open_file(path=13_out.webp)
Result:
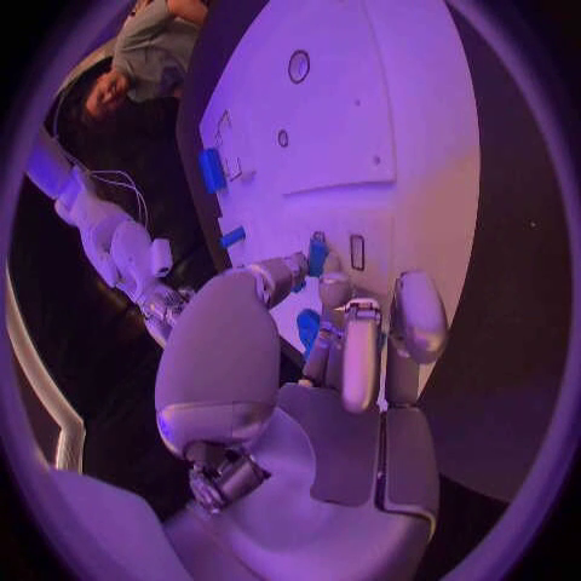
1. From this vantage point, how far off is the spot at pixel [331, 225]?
The camera sees the spot at pixel [331, 225] at a depth of 126 mm.
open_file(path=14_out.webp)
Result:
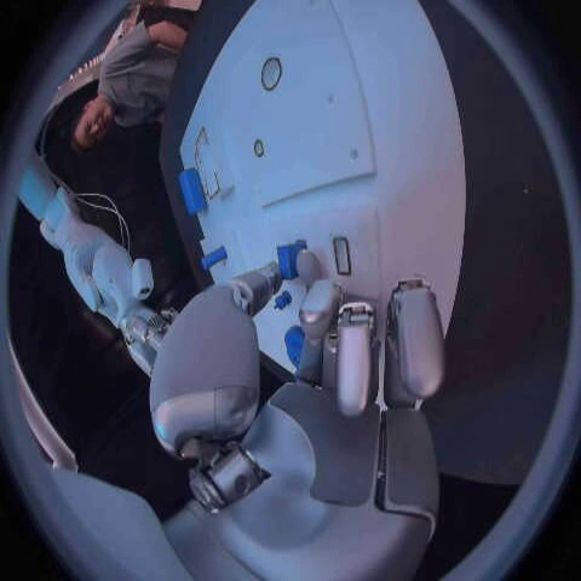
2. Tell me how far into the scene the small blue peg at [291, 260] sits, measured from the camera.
The distance from the camera to the small blue peg at [291, 260] is 125 mm.
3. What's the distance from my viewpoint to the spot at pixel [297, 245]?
The camera sees the spot at pixel [297, 245] at a depth of 127 mm.
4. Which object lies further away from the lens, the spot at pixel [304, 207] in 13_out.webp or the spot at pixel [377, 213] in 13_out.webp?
For the spot at pixel [304, 207] in 13_out.webp versus the spot at pixel [377, 213] in 13_out.webp, the deeper object is the spot at pixel [304, 207] in 13_out.webp.
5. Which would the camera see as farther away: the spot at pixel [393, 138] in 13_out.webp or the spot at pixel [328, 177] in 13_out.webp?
In terms of distance to the camera, between the spot at pixel [393, 138] in 13_out.webp and the spot at pixel [328, 177] in 13_out.webp the larger belongs to the spot at pixel [328, 177] in 13_out.webp.
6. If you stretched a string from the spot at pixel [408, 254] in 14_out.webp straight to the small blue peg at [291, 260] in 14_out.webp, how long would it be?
The segment joining the spot at pixel [408, 254] in 14_out.webp and the small blue peg at [291, 260] in 14_out.webp has a length of 81 mm.
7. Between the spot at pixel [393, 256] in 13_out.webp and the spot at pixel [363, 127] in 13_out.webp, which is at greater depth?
Comparing the spot at pixel [393, 256] in 13_out.webp with the spot at pixel [363, 127] in 13_out.webp, the object at greater depth is the spot at pixel [393, 256] in 13_out.webp.
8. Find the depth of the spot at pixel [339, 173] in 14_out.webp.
Seen from the camera, the spot at pixel [339, 173] in 14_out.webp lies at a depth of 86 mm.
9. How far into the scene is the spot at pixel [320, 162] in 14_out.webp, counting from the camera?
The camera's distance to the spot at pixel [320, 162] in 14_out.webp comes out to 90 mm.
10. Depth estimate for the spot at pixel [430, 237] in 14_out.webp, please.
The distance between the lens and the spot at pixel [430, 237] in 14_out.webp is 69 mm.
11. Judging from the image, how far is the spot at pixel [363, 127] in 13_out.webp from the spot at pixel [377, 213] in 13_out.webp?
A straight line from the spot at pixel [363, 127] in 13_out.webp to the spot at pixel [377, 213] in 13_out.webp would be 44 mm long.
